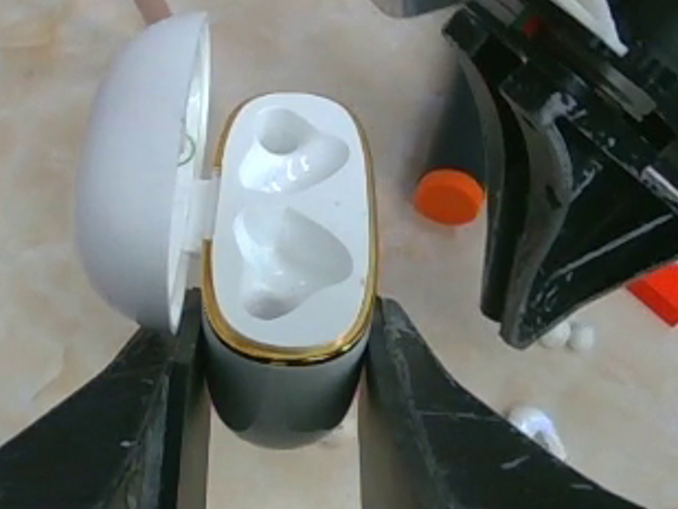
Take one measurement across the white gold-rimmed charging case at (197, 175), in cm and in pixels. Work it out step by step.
Real span ≈ 4.9 cm
Opposite edges: (103, 78), (363, 347)
Span in pixels = √((363 − 103)² + (347 − 78)²) = 374 px
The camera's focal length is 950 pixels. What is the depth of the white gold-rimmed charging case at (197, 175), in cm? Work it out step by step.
Distance from the camera = focal length × real span ÷ span in pixels = 950 × 4.9 ÷ 374 = 12.4 cm
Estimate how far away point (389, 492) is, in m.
0.094
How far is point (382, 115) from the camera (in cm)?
51.2
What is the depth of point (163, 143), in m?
0.119
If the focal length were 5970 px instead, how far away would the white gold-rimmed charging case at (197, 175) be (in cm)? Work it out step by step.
Distance from the camera = focal length × real span ÷ span in pixels = 5970 × 4.9 ÷ 374 = 78.2 cm
